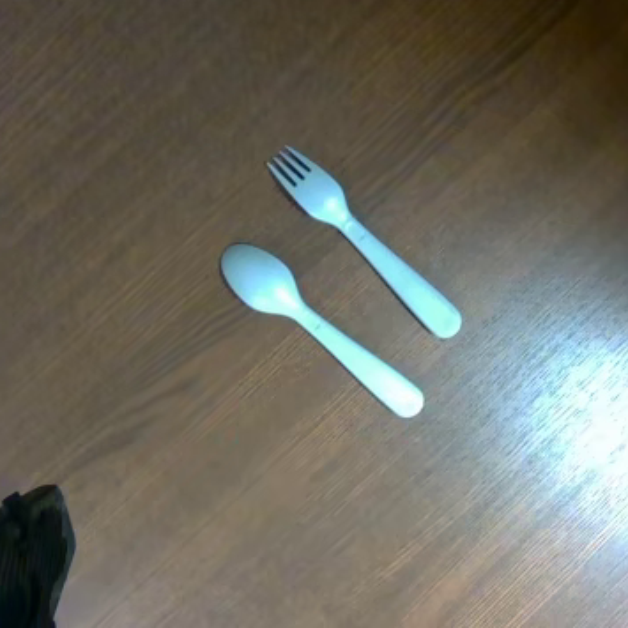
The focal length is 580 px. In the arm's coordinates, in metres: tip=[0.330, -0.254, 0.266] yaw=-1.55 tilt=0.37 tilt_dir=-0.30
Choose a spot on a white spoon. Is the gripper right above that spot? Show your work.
White spoon: at (259, 276)
Spot straight below the gripper: (295, 330)
Error right in the image ≈ -0.022 m
Error up in the image ≈ 0.034 m
Image right, in the arm's axes = (cos(yaw), sin(yaw)) = (cos(-1.55), sin(-1.55)) = (0.021, -1.000)
Image up, in the arm's axes = (-sin(yaw), cos(yaw)) = (1.000, 0.021)
Move = error right × image right + error up × image up = -0.022 × (0.021, -1.000) + 0.034 × (1.000, 0.021) = (0.034, 0.023) m
Goal = tip + move = (0.330, -0.254) + (0.034, 0.023) = (0.364, -0.231) m
Length of the move = √(0.034² + 0.023²) = 0.041 m
Lined up (within 0.02 m)? 0.041 ≥ 0.02, so no
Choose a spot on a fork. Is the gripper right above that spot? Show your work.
Fork: at (303, 177)
Spot straight below the gripper: (295, 330)
Error right in the image ≈ 0.005 m
Error up in the image ≈ 0.095 m
Image right, in the arm's axes = (cos(yaw), sin(yaw)) = (cos(-1.55), sin(-1.55)) = (0.021, -1.000)
Image up, in the arm's axes = (-sin(yaw), cos(yaw)) = (1.000, 0.021)
Move = error right × image right + error up × image up = 0.005 × (0.021, -1.000) + 0.095 × (1.000, 0.021) = (0.095, -0.003) m
Goal = tip + move = (0.330, -0.254) + (0.095, -0.003) = (0.425, -0.257) m
Length of the move = √(0.095² + (-0.003)²) = 0.095 m
Lined up (within 0.02 m)? 0.095 ≥ 0.02, so no
